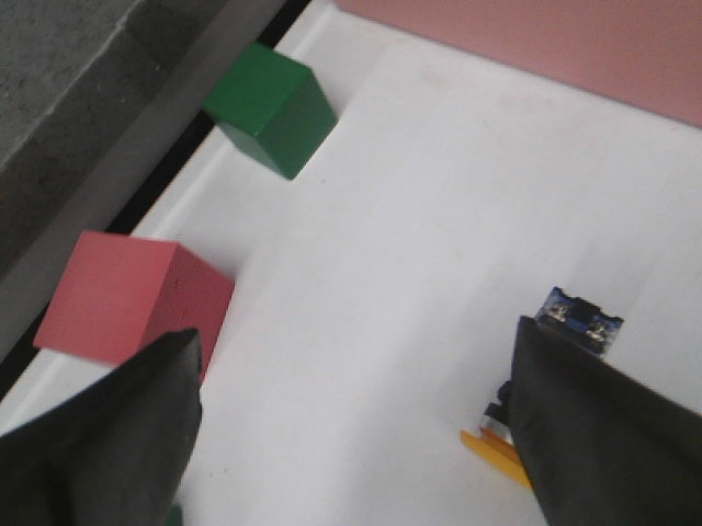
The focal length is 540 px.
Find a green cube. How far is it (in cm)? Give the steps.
Location: (269, 104)
Edges: (227, 72), (319, 143)
Size in the image = sqrt((319 - 227)^2 + (143 - 72)^2) = 116 px
Real size: about 6.5 cm
Depth = focal length * real size / size in the image = 540 * 6.5 / 116 = 30.3 cm
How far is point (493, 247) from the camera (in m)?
0.275
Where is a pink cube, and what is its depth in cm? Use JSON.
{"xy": [127, 289], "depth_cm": 25.3}
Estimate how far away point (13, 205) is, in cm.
27.2
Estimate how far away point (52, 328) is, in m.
0.258
